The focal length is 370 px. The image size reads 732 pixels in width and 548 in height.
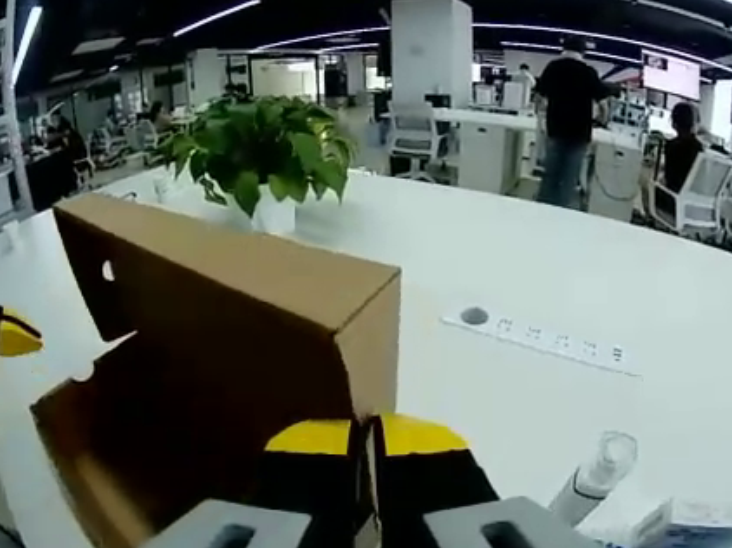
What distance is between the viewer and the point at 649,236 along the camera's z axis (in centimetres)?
71.1

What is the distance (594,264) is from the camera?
60.5 cm

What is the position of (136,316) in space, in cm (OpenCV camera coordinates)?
(-20.2, 4.0, 27.5)

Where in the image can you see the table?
[677,365]

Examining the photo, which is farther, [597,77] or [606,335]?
[597,77]

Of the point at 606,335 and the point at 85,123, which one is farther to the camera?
the point at 85,123

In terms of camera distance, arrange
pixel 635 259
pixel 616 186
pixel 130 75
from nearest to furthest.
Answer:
pixel 635 259 < pixel 616 186 < pixel 130 75

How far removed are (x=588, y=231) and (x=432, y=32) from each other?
16.857 ft

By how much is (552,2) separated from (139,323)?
20.192ft

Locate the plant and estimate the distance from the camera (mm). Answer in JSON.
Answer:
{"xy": [257, 153], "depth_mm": 595}

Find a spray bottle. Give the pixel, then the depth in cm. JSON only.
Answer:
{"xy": [594, 474], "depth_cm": 17.4}

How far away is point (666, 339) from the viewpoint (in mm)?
402

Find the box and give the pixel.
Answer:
[226,321]

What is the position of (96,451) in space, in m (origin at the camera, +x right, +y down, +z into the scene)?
(-0.279, 0.190, 0.269)

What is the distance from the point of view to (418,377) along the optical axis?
400 millimetres

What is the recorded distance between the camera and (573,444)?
0.294m

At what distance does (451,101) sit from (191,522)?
5.602m

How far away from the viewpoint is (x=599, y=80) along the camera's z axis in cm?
191.5

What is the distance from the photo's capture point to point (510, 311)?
1.639ft

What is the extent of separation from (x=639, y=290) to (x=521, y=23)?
6.180m

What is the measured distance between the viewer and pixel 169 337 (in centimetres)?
24.8

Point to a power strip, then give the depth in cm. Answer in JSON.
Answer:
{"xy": [538, 335], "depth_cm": 44.7}
